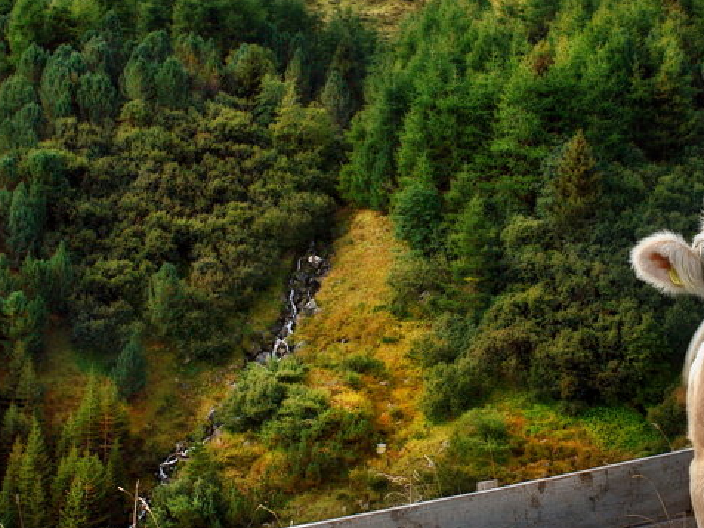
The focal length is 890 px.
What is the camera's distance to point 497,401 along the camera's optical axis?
32616 millimetres

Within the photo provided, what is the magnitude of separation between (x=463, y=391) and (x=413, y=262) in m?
7.76

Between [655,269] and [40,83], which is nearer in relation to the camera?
[655,269]

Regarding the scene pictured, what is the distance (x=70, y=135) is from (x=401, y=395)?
81.9 ft

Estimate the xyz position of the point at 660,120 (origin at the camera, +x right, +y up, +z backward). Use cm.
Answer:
(1409, 655, -3883)

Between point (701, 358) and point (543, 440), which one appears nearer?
point (701, 358)

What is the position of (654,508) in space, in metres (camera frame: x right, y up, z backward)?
(2.58, -2.07, -7.40)

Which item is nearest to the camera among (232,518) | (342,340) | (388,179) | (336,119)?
(232,518)

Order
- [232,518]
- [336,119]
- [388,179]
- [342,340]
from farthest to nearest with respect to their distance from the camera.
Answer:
[336,119]
[388,179]
[342,340]
[232,518]

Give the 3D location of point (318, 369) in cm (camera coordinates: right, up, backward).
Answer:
(-120, -418, -3659)

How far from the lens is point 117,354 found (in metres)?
40.0

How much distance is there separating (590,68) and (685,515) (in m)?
33.6

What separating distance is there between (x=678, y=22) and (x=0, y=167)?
35.6 metres

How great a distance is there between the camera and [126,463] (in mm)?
34891

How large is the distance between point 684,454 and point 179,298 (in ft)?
113

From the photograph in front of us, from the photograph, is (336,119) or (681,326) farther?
(336,119)

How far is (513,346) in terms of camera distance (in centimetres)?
3282

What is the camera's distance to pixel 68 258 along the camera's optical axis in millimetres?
42497

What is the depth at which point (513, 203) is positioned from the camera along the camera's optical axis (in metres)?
38.5

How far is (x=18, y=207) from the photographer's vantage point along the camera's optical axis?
43.0 m

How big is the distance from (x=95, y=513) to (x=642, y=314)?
65.1ft

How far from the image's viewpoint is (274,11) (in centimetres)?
6459

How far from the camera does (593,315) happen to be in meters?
32.4
